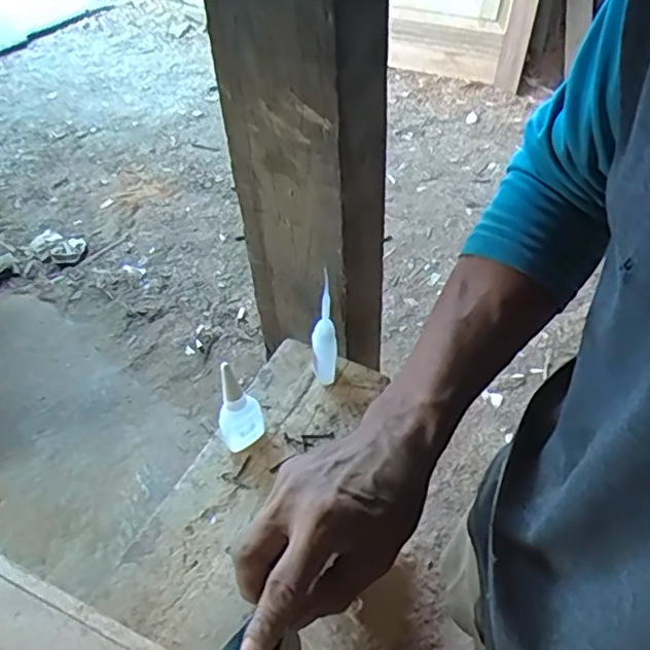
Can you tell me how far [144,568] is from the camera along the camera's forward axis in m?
0.447

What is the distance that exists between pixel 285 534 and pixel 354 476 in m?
0.052

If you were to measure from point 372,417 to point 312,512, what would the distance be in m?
0.090

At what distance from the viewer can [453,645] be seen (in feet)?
3.782

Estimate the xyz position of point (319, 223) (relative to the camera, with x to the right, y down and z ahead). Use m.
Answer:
(-0.005, -0.089, 0.551)

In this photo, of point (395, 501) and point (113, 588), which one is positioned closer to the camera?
point (395, 501)

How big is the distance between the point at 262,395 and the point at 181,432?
1.059 m

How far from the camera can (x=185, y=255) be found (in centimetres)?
197.6

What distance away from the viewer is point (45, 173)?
251.3cm

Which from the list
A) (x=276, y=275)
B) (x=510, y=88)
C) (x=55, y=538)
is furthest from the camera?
(x=510, y=88)

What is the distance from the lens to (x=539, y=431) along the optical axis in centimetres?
42.3

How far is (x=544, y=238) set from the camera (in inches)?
16.52

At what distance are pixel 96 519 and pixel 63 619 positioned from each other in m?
1.128

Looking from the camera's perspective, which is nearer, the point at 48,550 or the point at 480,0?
the point at 48,550

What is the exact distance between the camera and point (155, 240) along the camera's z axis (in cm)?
202.9

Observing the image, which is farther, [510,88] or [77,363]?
[510,88]

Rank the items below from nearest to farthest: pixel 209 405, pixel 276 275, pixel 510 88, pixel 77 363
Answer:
pixel 276 275 < pixel 209 405 < pixel 77 363 < pixel 510 88

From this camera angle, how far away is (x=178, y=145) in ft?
8.437

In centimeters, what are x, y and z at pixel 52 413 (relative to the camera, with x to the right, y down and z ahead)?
(-69.8, 22.8, 161.2)

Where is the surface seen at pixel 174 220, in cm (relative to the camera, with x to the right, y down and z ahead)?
(-51.2, -35.5, 213.6)

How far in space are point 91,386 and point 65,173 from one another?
1.190 metres

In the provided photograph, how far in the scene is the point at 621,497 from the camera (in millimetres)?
279
